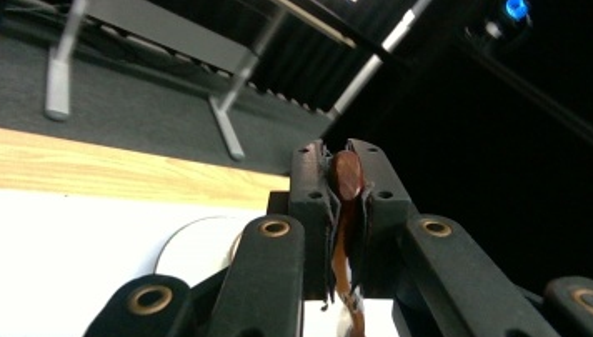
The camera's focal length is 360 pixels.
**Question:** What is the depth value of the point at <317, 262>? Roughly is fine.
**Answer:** 0.08 m

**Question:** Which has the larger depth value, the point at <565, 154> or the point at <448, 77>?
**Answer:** the point at <448, 77>

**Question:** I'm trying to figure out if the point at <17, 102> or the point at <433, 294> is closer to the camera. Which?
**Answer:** the point at <433, 294>

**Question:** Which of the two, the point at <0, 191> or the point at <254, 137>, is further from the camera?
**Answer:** the point at <254, 137>

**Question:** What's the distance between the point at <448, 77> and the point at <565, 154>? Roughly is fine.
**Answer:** 0.49 m

